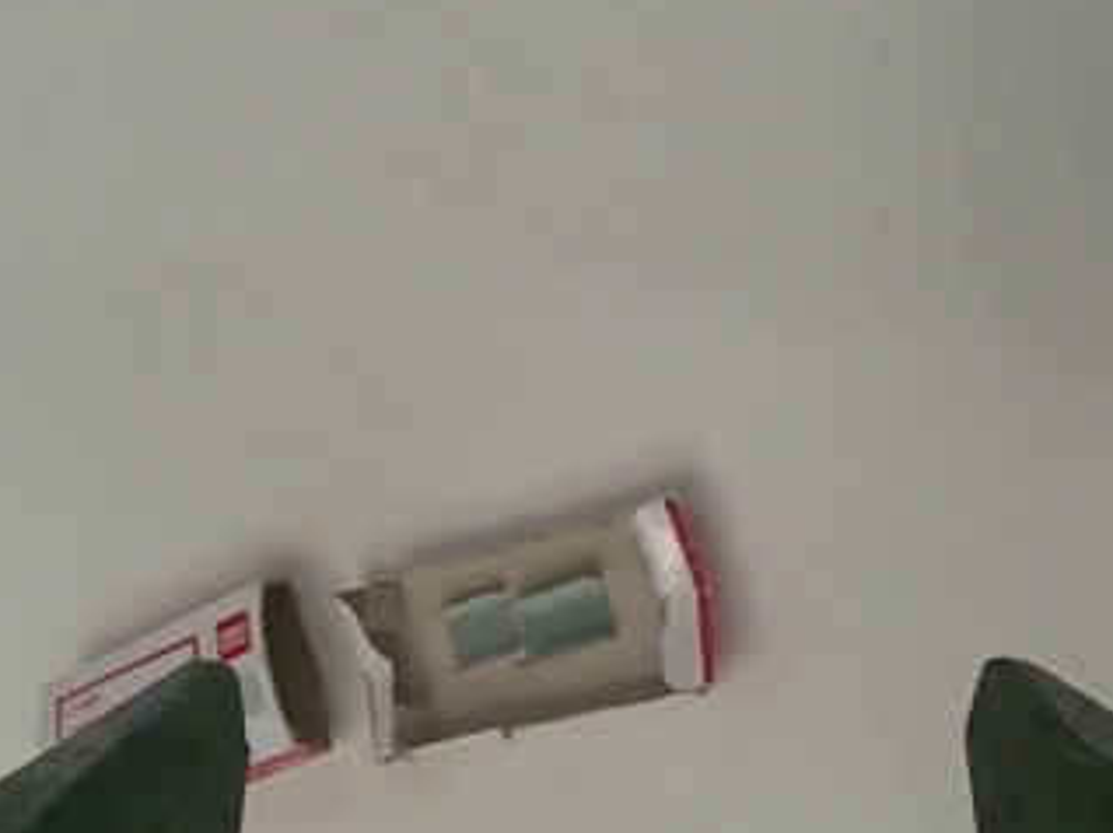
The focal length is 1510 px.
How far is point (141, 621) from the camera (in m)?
0.350
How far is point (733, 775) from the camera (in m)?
0.283
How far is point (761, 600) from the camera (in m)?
0.283
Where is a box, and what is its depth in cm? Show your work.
Pixel: (530, 635)
Endpoints: (513, 544), (555, 717)
Span in pixels = √((555 − 513)² + (717 − 544)²) = 178 px
Real span ≈ 3.6 cm
Depth = focal length × real span / span in pixels = 1510 × 3.6 / 178 = 30.5 cm
